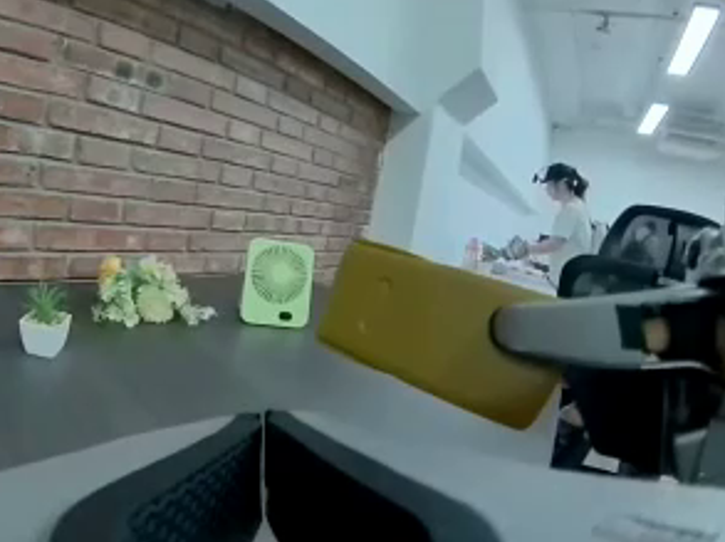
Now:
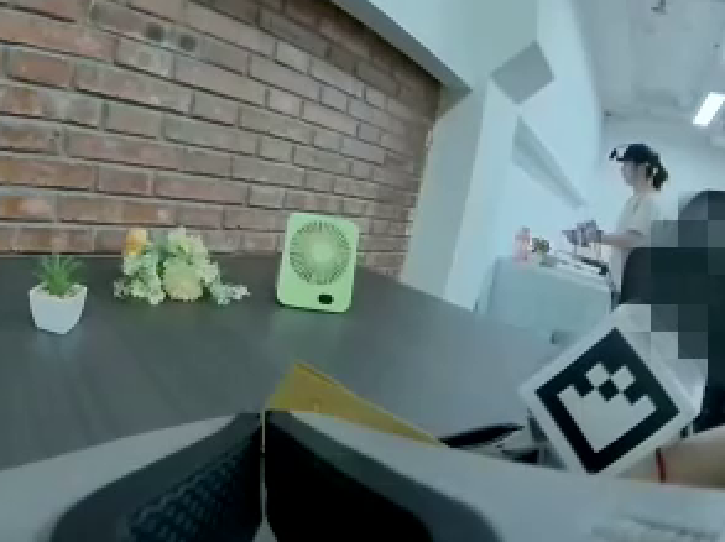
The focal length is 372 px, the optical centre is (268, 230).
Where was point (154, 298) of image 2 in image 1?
[130, 321]
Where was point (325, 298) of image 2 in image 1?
[285, 315]
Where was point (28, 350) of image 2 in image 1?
[20, 374]
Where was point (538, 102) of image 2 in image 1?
[483, 122]
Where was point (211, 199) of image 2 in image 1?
[177, 224]
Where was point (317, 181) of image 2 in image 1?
[276, 204]
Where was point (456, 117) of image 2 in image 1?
[405, 139]
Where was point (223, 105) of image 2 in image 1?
[188, 136]
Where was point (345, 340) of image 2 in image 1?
[303, 354]
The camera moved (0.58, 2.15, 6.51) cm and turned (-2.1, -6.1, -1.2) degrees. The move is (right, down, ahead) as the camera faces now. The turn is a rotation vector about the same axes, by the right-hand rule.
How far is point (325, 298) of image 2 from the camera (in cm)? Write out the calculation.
Match in image 1: (285, 315)
Lens distortion: small
Corrected for the turn = (285, 315) rotated by (2.1, 6.1, 1.2) degrees = (323, 302)
Shift in y = 302 - 298 = 4 px, too small to triangulate
Depth by eye ≈ 64.8 cm
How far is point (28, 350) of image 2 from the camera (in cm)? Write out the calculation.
Match in image 1: (20, 374)
Lens distortion: too large to triangulate
Depth by eye ≈ 34.9 cm
